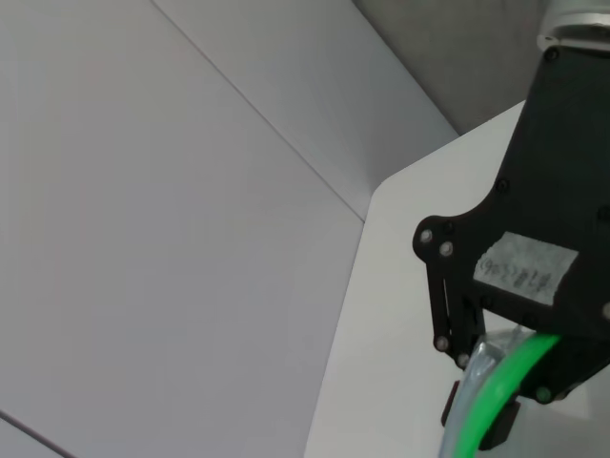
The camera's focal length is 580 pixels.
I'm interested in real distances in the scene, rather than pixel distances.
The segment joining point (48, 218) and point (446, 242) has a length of 12.1in.
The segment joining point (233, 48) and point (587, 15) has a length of 20.3in.
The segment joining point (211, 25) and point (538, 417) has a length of 19.4in.
